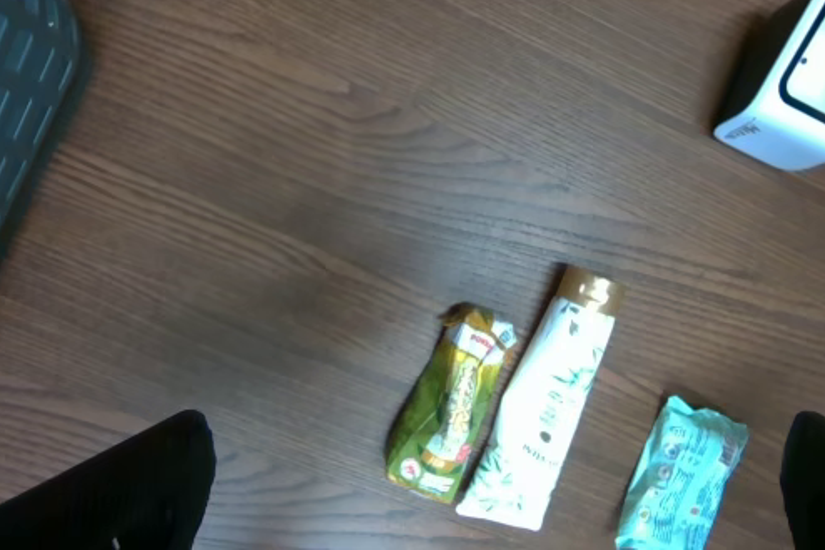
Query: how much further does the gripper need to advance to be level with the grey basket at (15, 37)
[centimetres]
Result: About 23.5 cm.
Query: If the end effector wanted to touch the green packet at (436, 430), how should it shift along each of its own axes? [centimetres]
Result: 3.7 cm left / 20.8 cm down / 21.5 cm forward.
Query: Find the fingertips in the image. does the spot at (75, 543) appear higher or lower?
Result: Lower.
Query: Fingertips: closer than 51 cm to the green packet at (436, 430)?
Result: Yes.
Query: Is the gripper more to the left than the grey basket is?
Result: No.
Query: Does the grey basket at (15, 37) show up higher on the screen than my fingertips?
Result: Yes.
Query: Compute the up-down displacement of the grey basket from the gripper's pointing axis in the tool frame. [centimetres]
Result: 4.8 cm up.
